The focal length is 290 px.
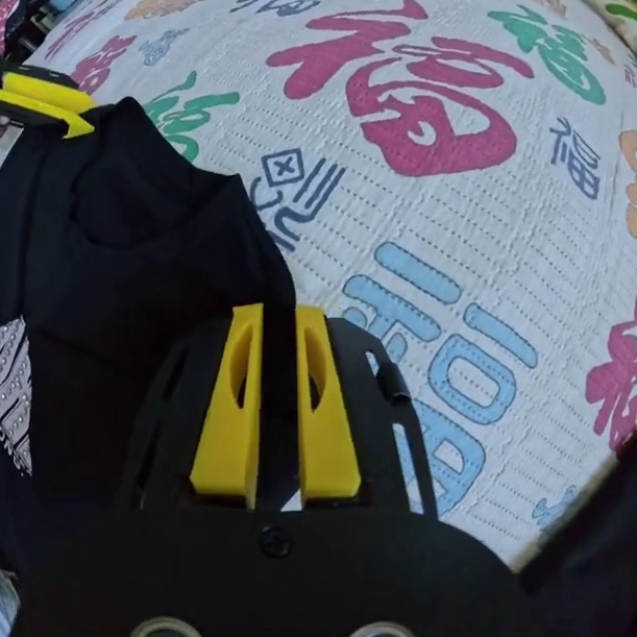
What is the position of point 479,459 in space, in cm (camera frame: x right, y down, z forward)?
(9.5, 8.0, 14.6)

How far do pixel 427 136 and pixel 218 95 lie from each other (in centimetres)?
15.7

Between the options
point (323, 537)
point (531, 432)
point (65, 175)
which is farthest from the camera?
point (65, 175)

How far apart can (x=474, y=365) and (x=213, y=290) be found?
153 mm

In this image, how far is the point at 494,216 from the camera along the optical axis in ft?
0.504

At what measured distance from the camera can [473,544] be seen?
0.147 feet

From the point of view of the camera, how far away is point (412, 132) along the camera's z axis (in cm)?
16.1

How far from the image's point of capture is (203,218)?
16.3cm

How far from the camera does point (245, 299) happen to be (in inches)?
6.16

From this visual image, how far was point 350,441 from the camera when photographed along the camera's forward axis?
7.0 cm

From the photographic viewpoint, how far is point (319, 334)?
103 mm

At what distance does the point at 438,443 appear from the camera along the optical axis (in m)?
0.148

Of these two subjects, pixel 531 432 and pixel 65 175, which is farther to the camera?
pixel 65 175

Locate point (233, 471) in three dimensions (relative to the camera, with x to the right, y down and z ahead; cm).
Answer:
(-1.9, 3.5, 6.0)

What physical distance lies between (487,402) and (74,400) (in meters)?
0.273

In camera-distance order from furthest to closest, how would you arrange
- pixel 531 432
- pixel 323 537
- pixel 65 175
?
pixel 65 175, pixel 531 432, pixel 323 537

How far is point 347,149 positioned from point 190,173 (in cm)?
10.5

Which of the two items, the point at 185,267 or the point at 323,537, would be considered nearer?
the point at 323,537

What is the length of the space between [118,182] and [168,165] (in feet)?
0.142

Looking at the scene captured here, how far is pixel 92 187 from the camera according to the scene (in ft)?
0.567

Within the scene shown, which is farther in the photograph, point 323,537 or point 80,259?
point 80,259

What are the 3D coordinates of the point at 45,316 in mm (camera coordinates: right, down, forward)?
(-220, -2, 171)

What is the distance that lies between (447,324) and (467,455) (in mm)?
76
